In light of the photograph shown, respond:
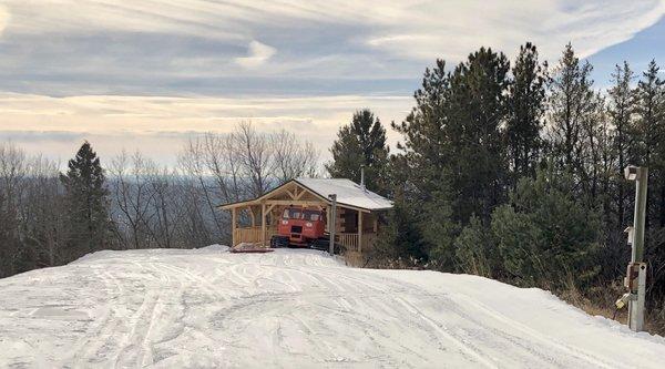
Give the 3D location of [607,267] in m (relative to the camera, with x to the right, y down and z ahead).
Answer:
(8.35, 2.52, 17.34)

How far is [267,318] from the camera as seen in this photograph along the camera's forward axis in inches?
297

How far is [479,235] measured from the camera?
796 inches

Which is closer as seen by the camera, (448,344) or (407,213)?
(448,344)

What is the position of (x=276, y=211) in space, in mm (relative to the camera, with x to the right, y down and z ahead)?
(-3248, 1544, 33188)

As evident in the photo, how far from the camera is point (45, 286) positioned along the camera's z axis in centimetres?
980

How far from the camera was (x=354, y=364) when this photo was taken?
559 cm

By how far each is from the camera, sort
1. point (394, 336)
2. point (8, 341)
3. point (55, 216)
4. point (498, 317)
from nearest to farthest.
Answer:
point (8, 341) < point (394, 336) < point (498, 317) < point (55, 216)

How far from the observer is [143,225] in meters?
51.3

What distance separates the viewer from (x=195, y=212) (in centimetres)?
5141

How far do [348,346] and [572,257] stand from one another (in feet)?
32.7

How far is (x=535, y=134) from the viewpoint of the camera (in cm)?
2555

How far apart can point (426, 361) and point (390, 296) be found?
3.63 meters

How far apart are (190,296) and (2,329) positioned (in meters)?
3.29

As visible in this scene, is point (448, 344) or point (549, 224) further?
point (549, 224)

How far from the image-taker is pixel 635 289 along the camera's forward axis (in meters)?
7.66

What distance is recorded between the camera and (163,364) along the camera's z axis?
17.4ft

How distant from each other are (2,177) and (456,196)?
50.1 meters

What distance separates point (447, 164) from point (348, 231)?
8231mm

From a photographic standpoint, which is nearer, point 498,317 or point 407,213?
point 498,317

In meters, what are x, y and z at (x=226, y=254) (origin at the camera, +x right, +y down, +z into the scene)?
(-4.32, 2.85, 23.36)

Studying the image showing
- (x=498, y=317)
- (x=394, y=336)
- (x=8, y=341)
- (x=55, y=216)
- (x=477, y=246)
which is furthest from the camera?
(x=55, y=216)

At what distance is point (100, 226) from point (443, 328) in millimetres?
44190
